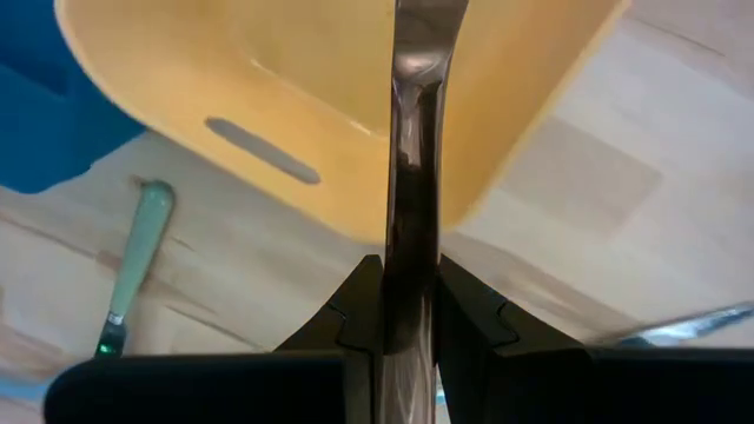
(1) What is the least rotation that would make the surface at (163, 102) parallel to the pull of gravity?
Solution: 11°
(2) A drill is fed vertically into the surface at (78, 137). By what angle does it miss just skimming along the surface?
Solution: 5°
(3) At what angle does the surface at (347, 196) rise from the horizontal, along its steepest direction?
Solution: 83°
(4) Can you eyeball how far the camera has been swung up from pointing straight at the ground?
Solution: 25°
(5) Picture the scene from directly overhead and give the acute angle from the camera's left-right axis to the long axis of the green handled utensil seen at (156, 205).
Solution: 63°
